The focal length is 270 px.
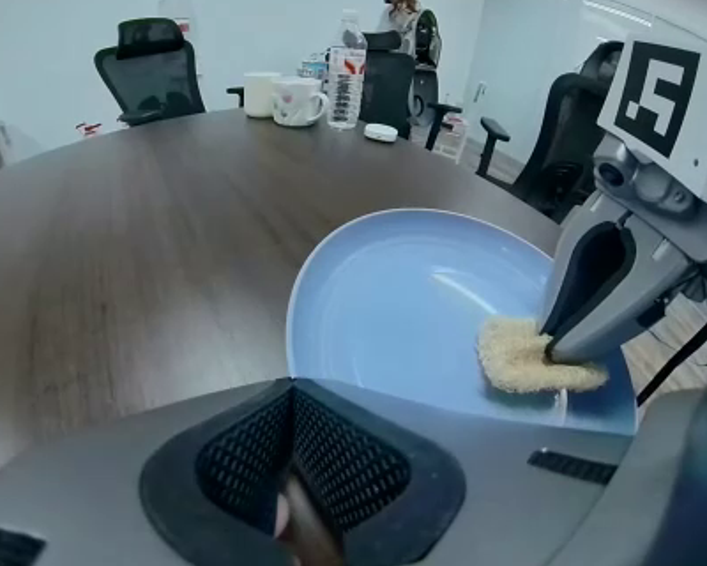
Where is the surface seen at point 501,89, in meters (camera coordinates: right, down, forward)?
(2.240, -2.631, 3.155)

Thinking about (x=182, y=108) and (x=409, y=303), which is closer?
(x=409, y=303)

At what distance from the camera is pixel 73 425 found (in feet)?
0.297

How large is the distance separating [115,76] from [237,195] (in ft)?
4.351

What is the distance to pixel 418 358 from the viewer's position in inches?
6.79

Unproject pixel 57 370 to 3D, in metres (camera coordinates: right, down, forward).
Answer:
(-0.182, 0.064, 0.104)

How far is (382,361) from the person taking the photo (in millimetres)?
165

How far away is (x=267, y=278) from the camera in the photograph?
19.7 centimetres

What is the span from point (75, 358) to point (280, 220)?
209 millimetres

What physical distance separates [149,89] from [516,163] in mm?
4151

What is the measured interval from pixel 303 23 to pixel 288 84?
2.717 metres

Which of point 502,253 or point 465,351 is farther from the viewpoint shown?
point 502,253

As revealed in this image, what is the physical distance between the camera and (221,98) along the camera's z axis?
1939 mm

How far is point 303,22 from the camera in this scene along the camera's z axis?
1.942m

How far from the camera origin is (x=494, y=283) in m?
0.232

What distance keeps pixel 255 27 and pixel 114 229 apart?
283.8 centimetres

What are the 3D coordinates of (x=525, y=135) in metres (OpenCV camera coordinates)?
(2.448, -1.909, 3.183)

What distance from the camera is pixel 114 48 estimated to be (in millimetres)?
629

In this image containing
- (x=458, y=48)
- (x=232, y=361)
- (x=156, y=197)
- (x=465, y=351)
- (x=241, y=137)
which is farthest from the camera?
(x=458, y=48)

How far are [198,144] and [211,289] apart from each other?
1.119 feet

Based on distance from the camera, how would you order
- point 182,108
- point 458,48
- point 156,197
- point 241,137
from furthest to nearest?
point 458,48 → point 182,108 → point 241,137 → point 156,197

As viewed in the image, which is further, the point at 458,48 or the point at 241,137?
the point at 458,48

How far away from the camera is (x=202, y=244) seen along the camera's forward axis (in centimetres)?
20.7
